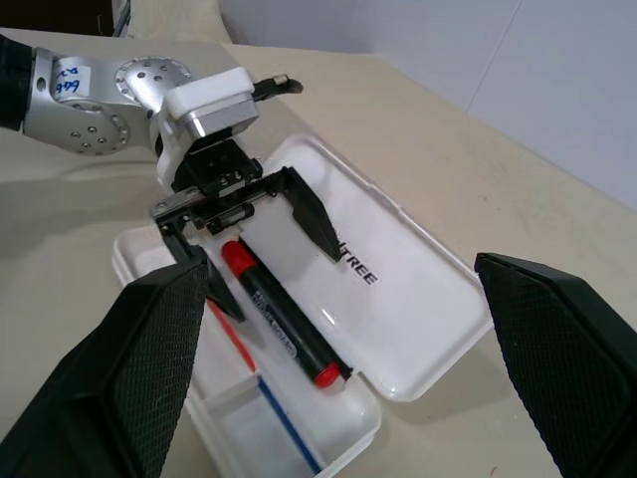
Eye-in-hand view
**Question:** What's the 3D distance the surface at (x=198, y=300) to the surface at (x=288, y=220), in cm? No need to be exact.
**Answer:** 21

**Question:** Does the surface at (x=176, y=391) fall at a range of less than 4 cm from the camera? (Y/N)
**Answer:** N

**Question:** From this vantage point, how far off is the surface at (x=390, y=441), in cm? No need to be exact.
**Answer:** 22

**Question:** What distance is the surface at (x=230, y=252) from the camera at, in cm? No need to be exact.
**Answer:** 28

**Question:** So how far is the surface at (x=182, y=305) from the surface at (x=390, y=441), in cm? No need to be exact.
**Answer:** 18

